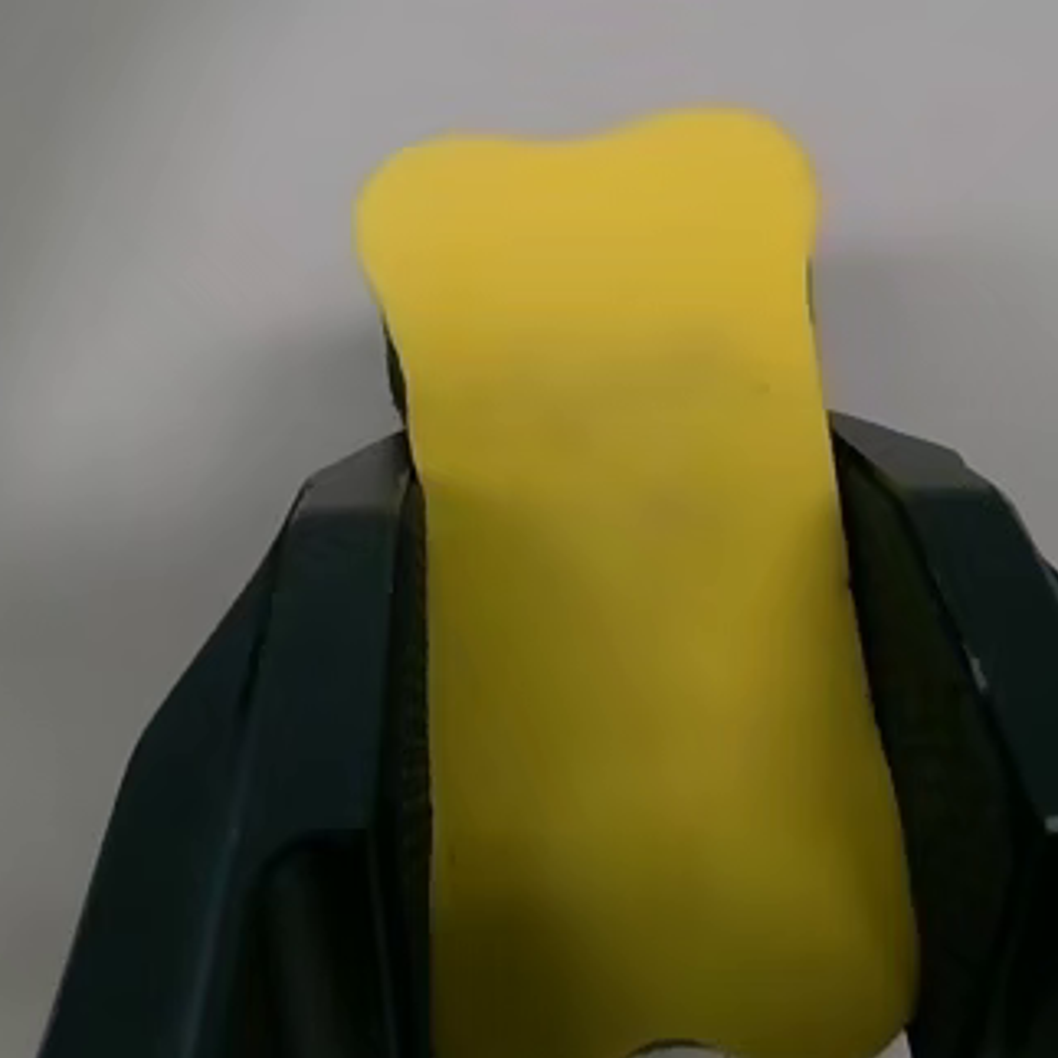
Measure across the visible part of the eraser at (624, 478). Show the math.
Real size ≈ 6.5 cm
Edge pixels: (590, 138), (682, 1044)
Size in pixels = √((682 − 590)² + (1044 − 138)²) = 911 px
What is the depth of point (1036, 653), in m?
0.07
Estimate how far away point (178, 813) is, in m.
0.06
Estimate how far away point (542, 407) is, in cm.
9.2
